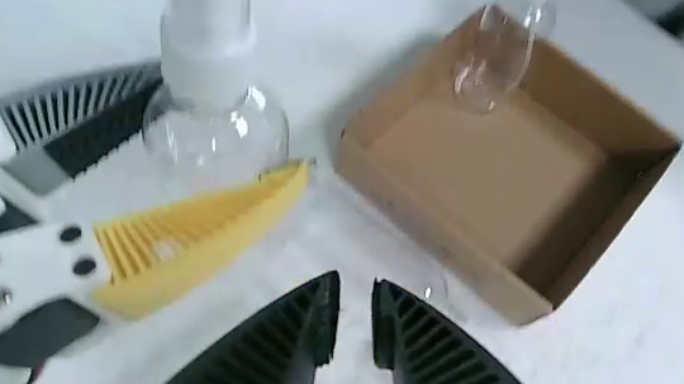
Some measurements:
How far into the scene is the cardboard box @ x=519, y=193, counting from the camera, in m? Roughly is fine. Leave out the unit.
0.39
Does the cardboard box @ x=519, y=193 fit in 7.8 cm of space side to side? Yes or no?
No.
